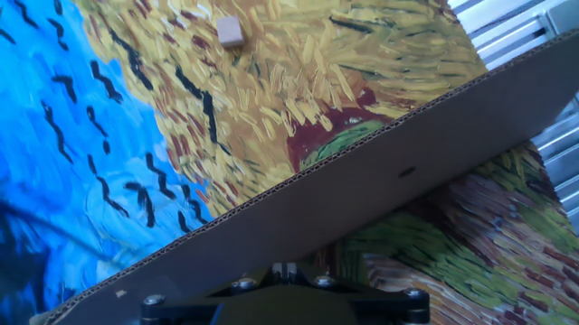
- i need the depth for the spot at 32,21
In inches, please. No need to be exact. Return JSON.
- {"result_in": 21}
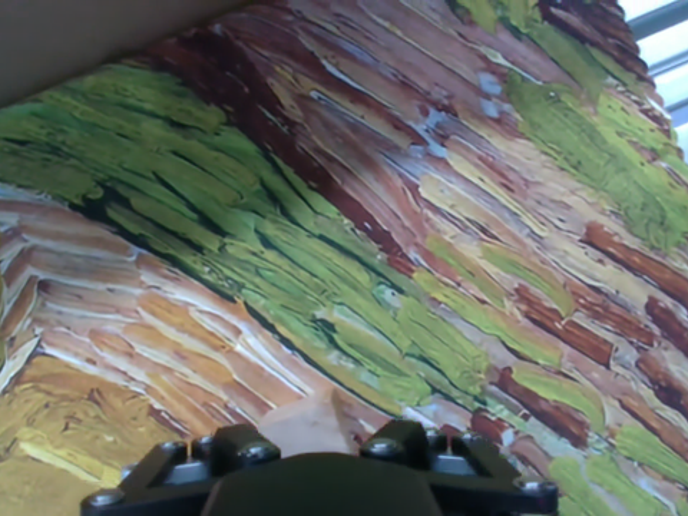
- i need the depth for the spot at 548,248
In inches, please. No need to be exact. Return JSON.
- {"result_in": 11}
